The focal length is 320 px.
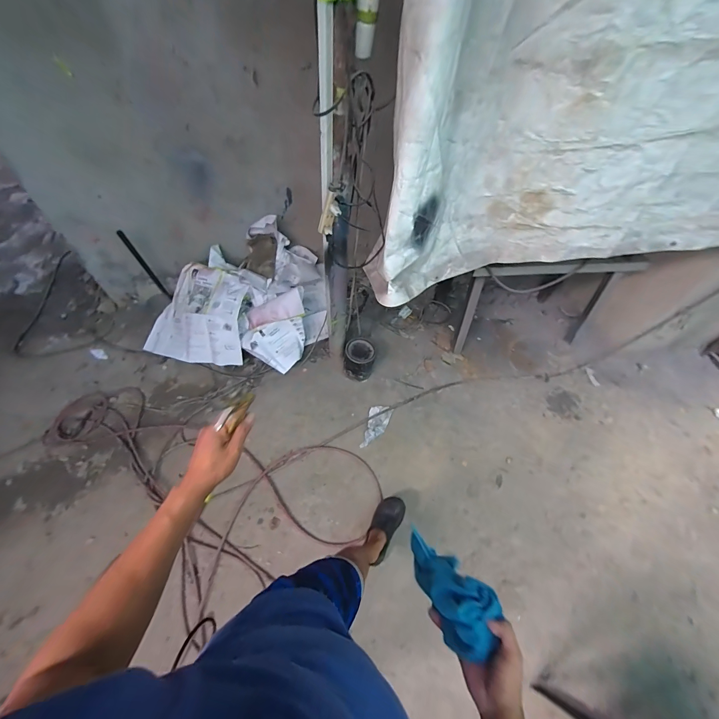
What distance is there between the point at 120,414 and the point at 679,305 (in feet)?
9.52

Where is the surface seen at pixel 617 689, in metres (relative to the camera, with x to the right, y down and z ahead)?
(0.864, 1.105, 1.057)

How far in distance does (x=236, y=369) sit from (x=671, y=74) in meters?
1.97

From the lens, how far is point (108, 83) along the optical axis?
1251 mm

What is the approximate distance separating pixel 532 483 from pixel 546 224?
1088 mm

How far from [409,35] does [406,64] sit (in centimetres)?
4.4

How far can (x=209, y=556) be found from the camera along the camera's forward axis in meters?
1.29

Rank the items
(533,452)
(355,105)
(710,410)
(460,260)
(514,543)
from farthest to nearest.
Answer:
(710,410) → (533,452) → (514,543) → (460,260) → (355,105)

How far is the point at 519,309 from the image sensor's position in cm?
207.4

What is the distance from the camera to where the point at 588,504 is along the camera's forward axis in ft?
4.61

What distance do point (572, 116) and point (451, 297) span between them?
1276mm

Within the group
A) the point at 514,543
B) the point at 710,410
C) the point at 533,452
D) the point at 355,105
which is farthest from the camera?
the point at 710,410

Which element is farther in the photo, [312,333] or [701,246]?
[312,333]

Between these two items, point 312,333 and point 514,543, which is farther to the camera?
point 312,333

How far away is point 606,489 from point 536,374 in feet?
2.15

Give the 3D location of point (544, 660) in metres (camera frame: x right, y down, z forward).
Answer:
(0.652, 1.062, 1.115)

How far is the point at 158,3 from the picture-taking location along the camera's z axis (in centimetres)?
110.8

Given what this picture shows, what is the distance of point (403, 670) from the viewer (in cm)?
107.6

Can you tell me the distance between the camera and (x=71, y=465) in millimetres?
1540

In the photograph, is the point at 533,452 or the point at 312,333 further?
the point at 312,333

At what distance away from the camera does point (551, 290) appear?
2070mm

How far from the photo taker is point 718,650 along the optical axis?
3.679 ft

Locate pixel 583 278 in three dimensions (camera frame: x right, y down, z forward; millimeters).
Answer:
(1349, -490, 1899)
